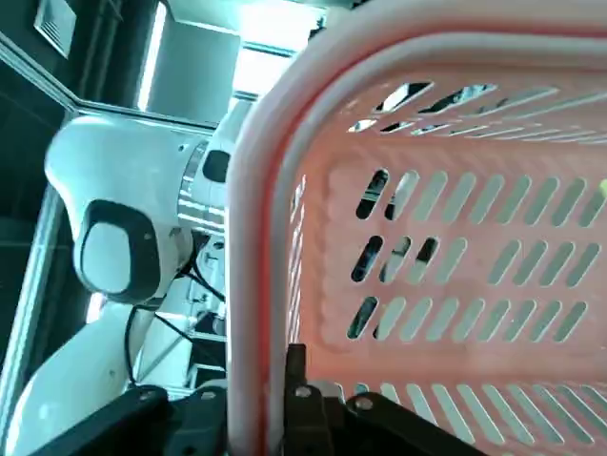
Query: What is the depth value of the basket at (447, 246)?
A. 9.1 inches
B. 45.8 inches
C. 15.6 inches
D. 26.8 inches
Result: A.
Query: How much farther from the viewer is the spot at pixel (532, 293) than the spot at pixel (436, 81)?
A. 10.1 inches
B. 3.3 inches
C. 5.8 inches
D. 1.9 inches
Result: C.
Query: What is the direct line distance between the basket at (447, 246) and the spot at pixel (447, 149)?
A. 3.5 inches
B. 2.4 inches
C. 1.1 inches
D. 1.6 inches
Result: B.
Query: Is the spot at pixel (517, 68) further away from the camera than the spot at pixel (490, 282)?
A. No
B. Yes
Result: A.
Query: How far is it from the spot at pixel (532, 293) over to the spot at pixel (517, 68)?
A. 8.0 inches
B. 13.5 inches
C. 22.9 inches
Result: A.
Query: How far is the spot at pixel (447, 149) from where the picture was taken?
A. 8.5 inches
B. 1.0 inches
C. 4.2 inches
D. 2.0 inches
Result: A.
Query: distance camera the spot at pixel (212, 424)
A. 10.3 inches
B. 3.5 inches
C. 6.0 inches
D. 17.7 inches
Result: B.
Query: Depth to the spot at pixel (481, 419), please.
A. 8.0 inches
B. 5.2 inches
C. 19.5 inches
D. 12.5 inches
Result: A.
